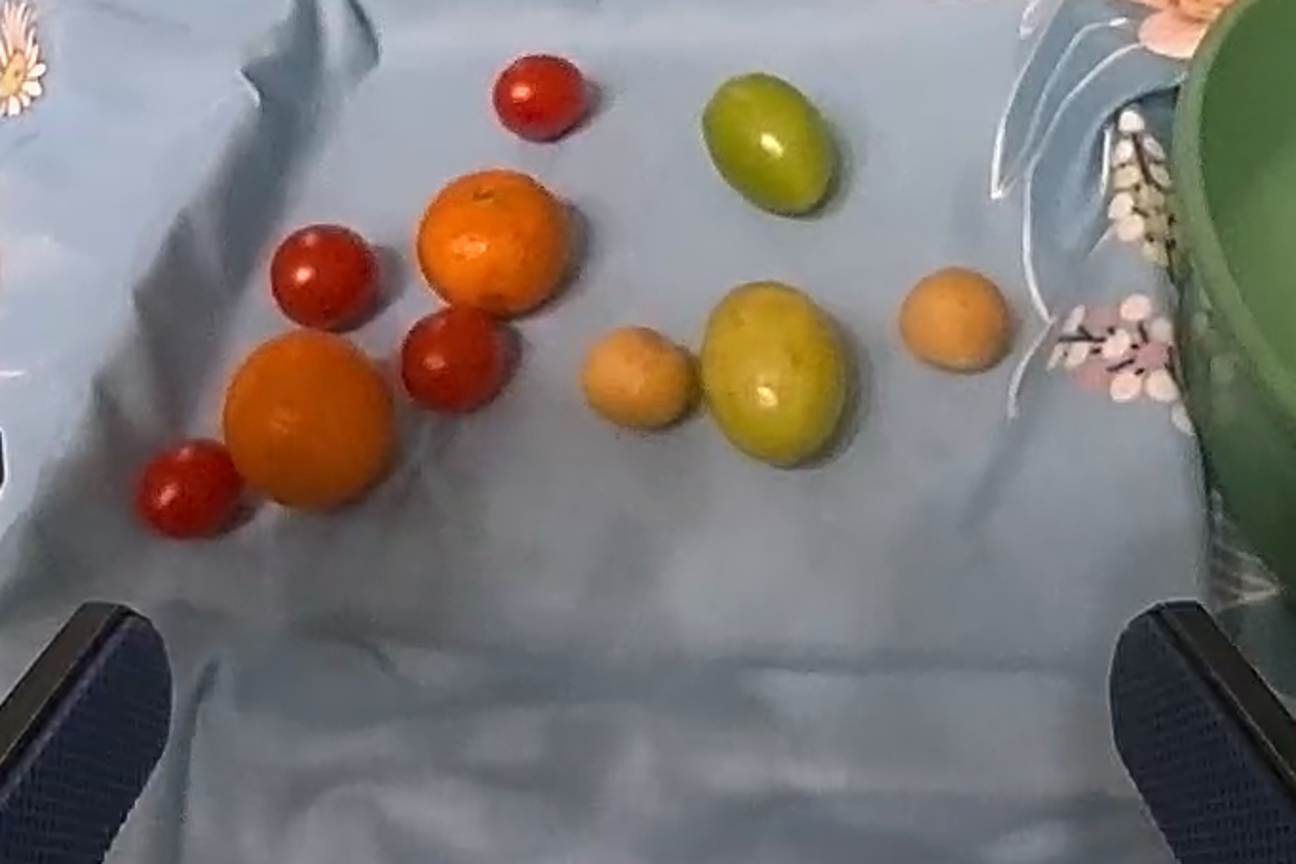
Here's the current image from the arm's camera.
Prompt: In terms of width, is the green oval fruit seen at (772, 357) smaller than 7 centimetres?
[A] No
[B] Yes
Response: B

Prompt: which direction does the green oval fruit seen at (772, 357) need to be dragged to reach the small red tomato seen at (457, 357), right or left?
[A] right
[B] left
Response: B

